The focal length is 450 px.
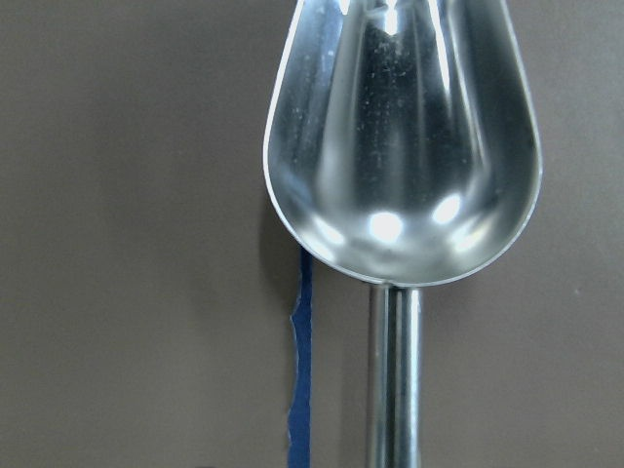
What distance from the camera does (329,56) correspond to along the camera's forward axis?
0.193 metres

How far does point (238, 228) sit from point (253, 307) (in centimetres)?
3.6

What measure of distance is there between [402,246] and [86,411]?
0.522 ft

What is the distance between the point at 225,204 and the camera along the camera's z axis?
0.203 meters

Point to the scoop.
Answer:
[401, 137]

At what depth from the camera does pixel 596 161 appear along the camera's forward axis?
20.0cm

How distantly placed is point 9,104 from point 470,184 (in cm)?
20.9

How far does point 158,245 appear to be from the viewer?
203 millimetres

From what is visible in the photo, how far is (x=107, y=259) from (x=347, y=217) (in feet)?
0.360

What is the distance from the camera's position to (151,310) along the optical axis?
203 millimetres

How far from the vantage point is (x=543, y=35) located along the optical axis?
200mm

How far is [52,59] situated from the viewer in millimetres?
204

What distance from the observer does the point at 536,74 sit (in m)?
0.200

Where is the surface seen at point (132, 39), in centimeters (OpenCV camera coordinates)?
(-8.2, -8.7, 20.4)

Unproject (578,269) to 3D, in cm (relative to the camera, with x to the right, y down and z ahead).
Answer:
(11.8, 1.6, 20.0)
